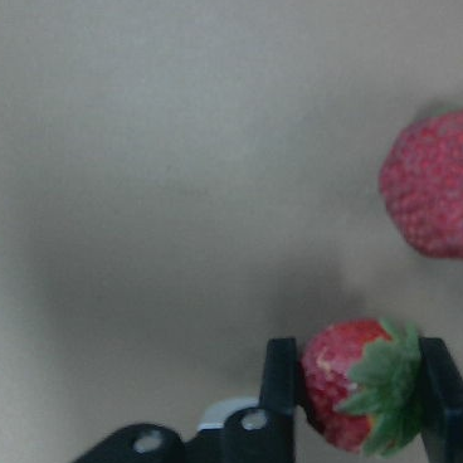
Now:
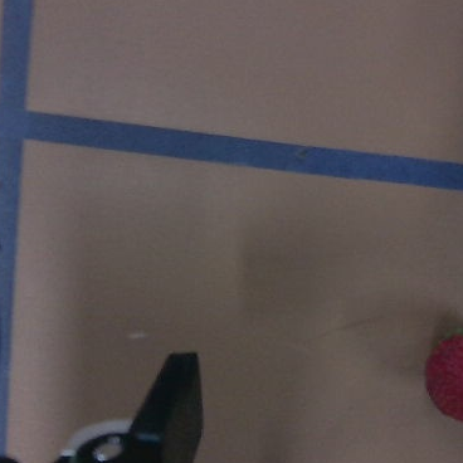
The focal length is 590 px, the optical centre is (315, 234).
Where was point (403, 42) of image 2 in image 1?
out of view
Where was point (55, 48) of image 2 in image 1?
out of view
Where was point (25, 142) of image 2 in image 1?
out of view
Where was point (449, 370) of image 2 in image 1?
[409, 169]
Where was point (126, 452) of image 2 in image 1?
on the gripper
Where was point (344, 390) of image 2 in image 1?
[275, 246]
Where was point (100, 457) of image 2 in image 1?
on the gripper
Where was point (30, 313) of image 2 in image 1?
out of view
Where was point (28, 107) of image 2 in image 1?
out of view
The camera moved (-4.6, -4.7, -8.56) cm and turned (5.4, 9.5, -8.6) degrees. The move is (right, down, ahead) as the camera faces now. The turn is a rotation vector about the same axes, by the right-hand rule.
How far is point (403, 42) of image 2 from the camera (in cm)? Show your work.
Same point in image 1: out of view, so can't triangulate
Depth by eye ~ 19.9 cm
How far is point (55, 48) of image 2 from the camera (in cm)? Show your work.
Same point in image 1: out of view, so can't triangulate
Depth by eye ~ 19.2 cm
